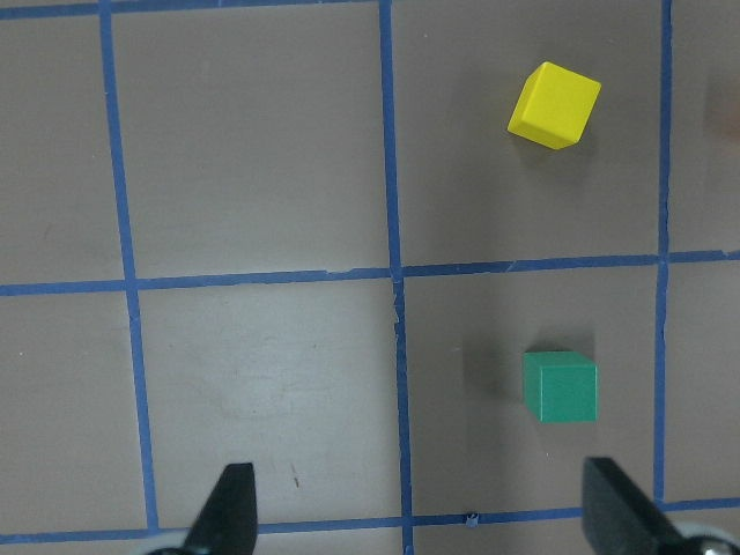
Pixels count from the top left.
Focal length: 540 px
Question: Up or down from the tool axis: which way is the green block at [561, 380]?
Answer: down

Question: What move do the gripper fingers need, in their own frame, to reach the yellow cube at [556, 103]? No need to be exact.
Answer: right 13 cm, up 17 cm, forward 28 cm

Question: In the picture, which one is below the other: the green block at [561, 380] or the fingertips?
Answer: the fingertips

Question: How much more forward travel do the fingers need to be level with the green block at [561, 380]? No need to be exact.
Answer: 28 cm

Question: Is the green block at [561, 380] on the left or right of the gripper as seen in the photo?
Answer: right

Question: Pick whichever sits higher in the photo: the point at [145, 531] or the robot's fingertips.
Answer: the robot's fingertips

